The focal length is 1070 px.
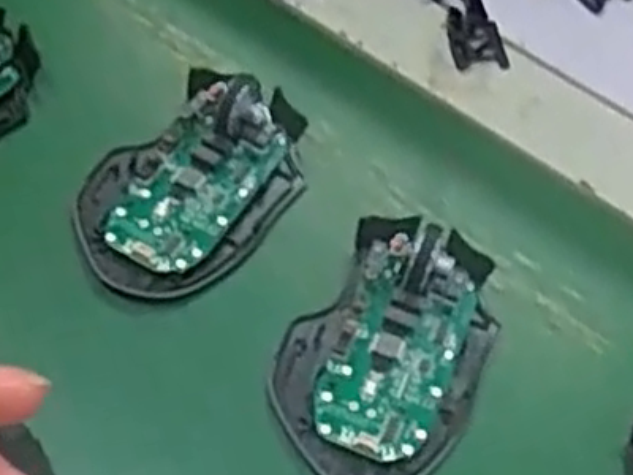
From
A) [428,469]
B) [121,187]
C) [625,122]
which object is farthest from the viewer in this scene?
[625,122]

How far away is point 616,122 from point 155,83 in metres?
0.211

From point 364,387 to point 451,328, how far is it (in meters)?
0.047

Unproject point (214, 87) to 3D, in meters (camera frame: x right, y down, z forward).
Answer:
(-0.044, -0.064, 0.459)

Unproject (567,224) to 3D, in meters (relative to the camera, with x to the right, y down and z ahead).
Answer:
(0.109, -0.006, 0.477)

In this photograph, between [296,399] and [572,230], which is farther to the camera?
[572,230]

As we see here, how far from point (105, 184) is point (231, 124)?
60mm

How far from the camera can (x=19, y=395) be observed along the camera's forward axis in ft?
0.866

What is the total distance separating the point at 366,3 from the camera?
0.528 m

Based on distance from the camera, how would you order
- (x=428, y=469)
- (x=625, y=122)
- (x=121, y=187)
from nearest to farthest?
(x=428, y=469), (x=121, y=187), (x=625, y=122)

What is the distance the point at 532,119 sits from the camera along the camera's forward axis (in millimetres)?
505

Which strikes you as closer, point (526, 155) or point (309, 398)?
point (309, 398)

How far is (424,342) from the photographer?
422mm

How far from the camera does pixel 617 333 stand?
0.449m

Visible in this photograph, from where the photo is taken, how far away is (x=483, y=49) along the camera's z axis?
20.37 inches

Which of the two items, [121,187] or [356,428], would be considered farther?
[121,187]

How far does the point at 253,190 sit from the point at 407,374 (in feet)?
0.341

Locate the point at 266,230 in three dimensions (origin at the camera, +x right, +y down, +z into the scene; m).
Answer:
(-0.021, -0.003, 0.452)

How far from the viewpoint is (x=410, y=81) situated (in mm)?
512

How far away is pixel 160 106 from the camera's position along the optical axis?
472mm

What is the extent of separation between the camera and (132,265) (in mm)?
429

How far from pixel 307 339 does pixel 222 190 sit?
76 millimetres

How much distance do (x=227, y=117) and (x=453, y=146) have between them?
0.106 m
